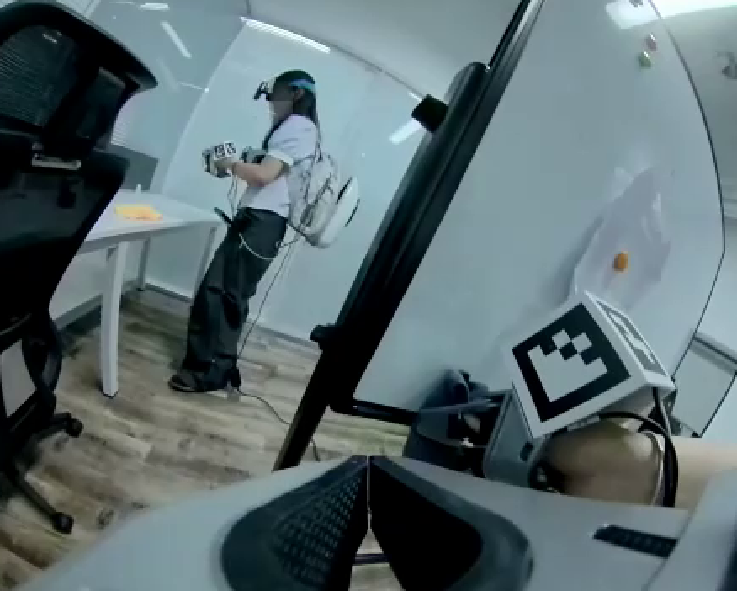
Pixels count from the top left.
the depth at the person @ x=261, y=226 (millimetres)? Just the number.
1050
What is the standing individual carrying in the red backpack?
The backpack is white rather than red, and its contents cannot be seen.
How far back from the lens is the point at x=201, y=460 (millimetres)? Just the number.
764
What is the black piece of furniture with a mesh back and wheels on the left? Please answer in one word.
Chair
camera distance: the point at x=544, y=487 less than the point at x=342, y=292?
yes
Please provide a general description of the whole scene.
The photo shows a tilted view of an indoor room with wood-patterned flooring, pale walls, and office furniture. A person wearing head-mounted equipment stands near a white table, while a large white board in a dark frame occupies the right side. The dark jaws of a gripper are visible at the bottom, and a cube with a black-and-white marker appears near an arm on the right.
